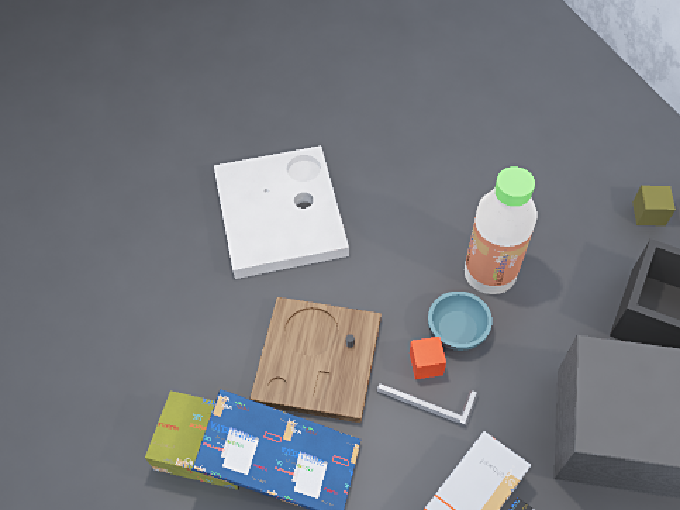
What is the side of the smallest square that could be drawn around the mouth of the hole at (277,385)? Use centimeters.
~1.7 centimetres

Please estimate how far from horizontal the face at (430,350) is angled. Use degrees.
~0 degrees

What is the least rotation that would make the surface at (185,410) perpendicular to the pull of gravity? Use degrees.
~0 degrees

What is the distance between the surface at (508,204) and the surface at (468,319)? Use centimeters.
~13.0 centimetres

